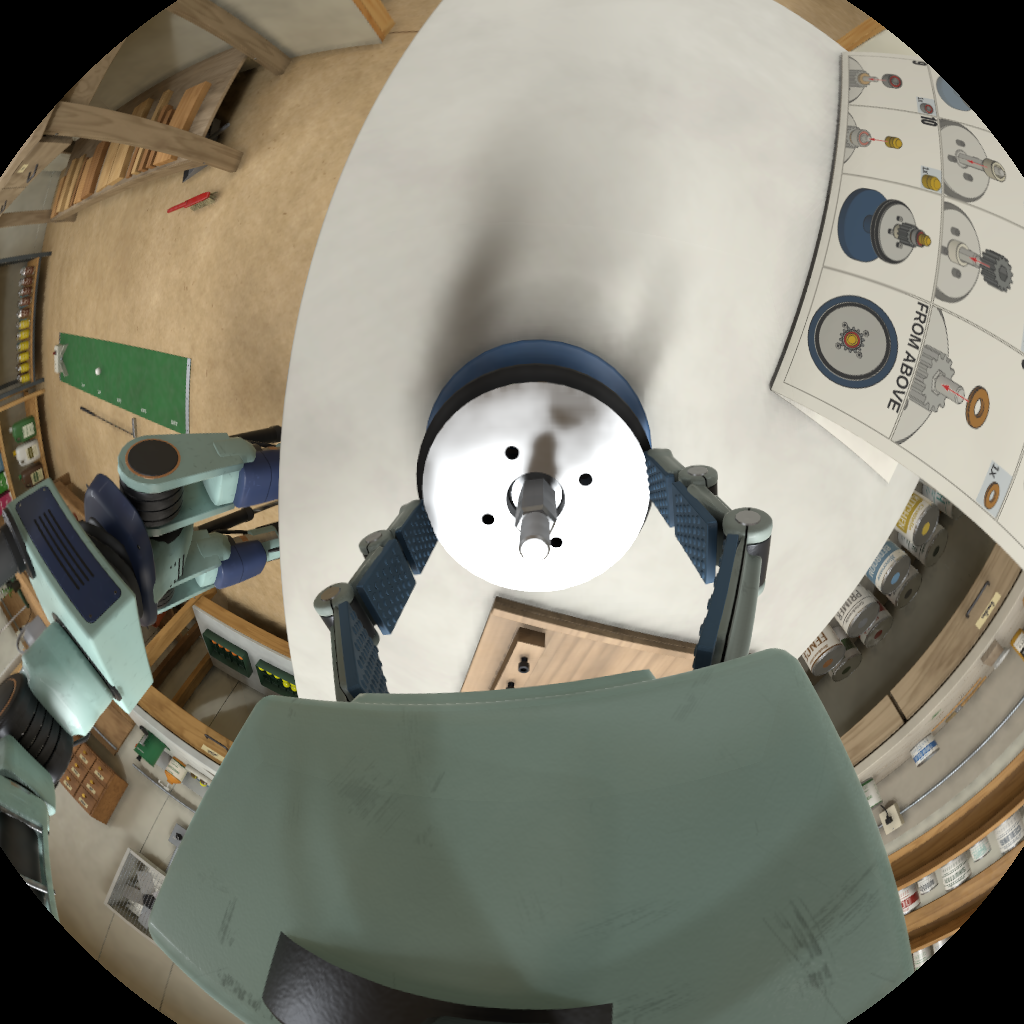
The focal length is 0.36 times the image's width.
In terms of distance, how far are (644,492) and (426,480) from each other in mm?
106

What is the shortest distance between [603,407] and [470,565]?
107 mm

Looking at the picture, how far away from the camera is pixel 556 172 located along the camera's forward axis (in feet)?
0.530

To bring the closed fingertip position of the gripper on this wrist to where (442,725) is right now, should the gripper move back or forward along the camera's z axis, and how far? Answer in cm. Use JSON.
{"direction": "back", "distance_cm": 12.6}

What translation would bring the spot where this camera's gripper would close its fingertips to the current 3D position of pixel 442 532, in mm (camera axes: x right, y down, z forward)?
(-47, 13, 19)

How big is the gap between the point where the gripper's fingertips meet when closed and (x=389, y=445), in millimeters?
139

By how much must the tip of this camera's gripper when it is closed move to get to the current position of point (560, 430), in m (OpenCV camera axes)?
(0.011, -0.034, -0.009)

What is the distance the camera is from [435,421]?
0.174 metres

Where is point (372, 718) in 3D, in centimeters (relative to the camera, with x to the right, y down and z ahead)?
(-2.1, 3.1, 4.6)

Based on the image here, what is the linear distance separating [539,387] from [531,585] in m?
0.106

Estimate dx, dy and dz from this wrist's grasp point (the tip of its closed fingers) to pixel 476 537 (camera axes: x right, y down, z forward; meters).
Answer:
(-0.029, 0.015, 0.019)

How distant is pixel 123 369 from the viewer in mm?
1030

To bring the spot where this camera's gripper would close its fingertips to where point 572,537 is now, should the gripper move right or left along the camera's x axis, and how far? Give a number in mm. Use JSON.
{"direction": "right", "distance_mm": 20}

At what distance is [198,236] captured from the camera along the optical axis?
2.580 ft

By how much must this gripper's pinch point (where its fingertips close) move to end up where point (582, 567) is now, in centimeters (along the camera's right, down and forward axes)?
(2.7, 3.2, 2.2)

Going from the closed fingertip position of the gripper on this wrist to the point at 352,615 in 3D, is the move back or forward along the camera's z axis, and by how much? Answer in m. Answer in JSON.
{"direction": "back", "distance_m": 0.062}

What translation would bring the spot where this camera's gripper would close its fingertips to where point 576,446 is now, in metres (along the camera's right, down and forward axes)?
(0.018, -0.028, -0.006)

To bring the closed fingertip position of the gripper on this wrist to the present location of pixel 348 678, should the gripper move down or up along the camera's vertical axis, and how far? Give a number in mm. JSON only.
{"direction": "down", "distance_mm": 44}

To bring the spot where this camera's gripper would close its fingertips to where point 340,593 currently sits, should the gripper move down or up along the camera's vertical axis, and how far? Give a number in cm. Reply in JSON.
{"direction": "down", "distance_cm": 3.1}

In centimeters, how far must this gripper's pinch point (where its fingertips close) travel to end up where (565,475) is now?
2.1
